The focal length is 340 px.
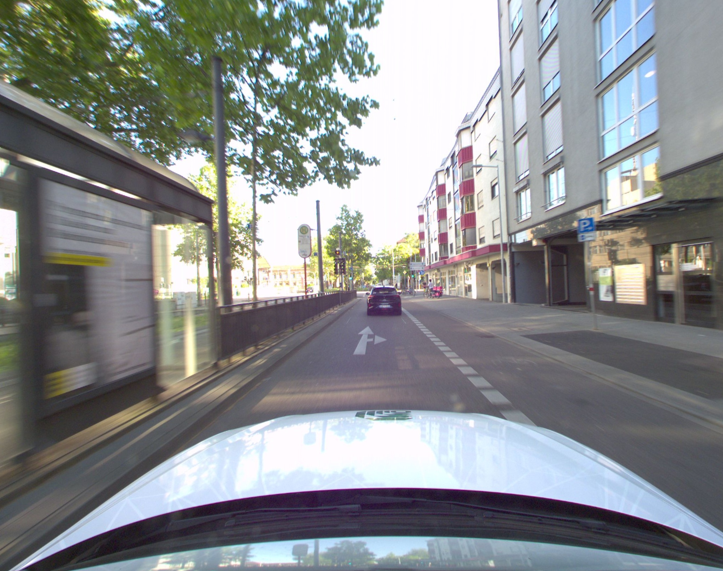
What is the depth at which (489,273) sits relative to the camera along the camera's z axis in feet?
81.4

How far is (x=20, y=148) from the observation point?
103 inches

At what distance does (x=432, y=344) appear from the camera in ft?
27.2

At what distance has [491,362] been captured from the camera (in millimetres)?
6379

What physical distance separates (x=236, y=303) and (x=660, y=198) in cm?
1198

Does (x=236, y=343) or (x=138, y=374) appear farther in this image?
(x=236, y=343)

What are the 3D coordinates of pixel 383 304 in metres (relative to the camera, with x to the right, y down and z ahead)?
(1.07, 0.89, 15.73)

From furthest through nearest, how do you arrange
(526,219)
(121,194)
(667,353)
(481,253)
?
(481,253) > (526,219) > (667,353) > (121,194)

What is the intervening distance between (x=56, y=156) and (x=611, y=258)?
48.2ft

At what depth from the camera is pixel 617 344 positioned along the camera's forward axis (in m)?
7.24

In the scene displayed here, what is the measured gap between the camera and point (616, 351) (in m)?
6.64

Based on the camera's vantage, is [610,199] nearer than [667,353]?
No

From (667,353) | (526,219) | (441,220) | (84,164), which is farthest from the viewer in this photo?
(441,220)

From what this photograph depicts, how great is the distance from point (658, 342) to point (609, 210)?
22.2ft

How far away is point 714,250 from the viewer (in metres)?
8.08

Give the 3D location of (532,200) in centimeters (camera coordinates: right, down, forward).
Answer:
(915, -449, 1761)

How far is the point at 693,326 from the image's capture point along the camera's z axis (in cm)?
869

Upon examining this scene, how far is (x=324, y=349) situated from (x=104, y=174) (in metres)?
5.41

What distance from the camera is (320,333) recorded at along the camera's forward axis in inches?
413

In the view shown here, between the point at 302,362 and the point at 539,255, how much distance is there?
18841mm

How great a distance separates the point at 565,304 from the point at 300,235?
13853mm

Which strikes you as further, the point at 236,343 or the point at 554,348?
the point at 554,348

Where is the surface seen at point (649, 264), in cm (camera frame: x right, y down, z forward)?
(903, -64, 1017)
